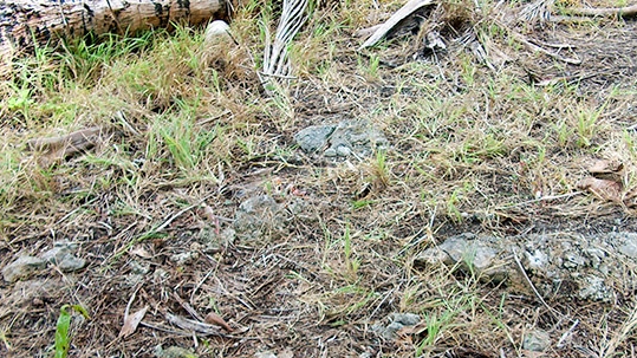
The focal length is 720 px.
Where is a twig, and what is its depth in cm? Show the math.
Location: (533, 287)
Endpoints: (512, 249), (558, 320)
Span in pixels = sqrt((558 - 512)^2 + (320 - 249)^2) = 85 px
Actual span ≈ 20.5 cm
Distance from the camera = focal length * actual span / span in pixels = 720 * 20.5 / 85 = 173.6 cm
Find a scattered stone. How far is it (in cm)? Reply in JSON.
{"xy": [571, 261], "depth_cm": 180.3}
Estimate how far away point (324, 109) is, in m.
2.508
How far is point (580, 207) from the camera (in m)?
2.015
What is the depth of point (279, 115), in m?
2.474
